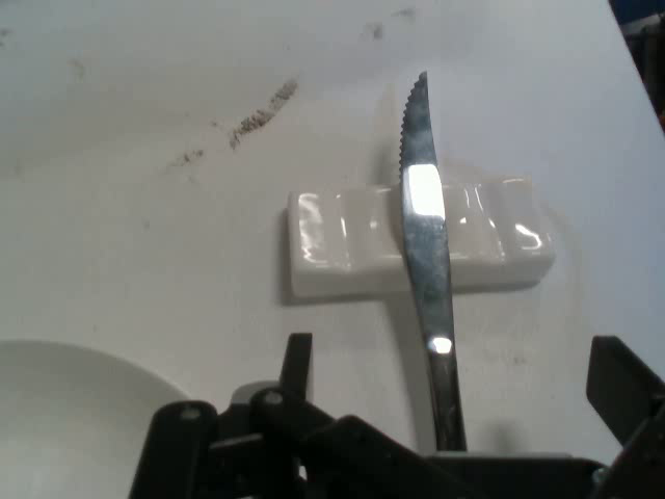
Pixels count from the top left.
[INFO] range to the knife at (423,219): 9.7 inches
[INFO] distance from camera to pixel (224,269): 10.1 inches
[INFO] depth order pixel (25,378) vs pixel (583,16) - farther: Pixel (583,16)
[INFO] pixel (350,384) depth from viewpoint: 9.5 inches
